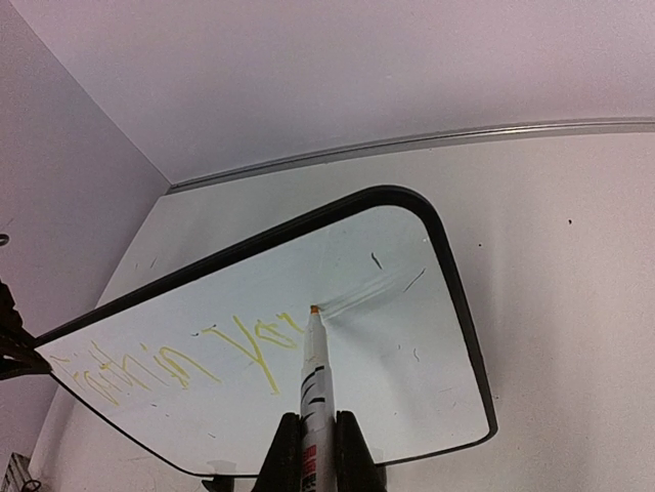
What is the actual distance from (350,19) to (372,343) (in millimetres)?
406

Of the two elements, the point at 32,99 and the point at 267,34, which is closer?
the point at 267,34

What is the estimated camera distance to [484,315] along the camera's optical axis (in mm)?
290

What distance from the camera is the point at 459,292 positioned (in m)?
0.135

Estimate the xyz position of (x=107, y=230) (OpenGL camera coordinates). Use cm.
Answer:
(-47.9, 4.0, -69.8)

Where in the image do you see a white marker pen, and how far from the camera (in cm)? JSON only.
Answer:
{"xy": [313, 379], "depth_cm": 10.3}

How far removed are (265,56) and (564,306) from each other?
49.5 cm

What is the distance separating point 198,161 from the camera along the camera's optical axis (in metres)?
0.737

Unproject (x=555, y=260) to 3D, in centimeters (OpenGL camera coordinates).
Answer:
(22.2, -1.2, -28.3)

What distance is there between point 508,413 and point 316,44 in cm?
48.0

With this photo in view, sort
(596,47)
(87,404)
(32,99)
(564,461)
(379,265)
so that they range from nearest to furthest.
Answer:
(379,265), (564,461), (87,404), (596,47), (32,99)

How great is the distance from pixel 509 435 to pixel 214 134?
26.11 inches

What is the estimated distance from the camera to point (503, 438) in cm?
22.1

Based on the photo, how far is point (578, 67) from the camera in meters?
0.319

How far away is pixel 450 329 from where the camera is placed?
0.147m

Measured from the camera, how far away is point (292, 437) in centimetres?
7.8

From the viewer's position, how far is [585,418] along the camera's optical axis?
0.194 metres

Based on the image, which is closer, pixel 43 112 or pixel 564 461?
pixel 564 461
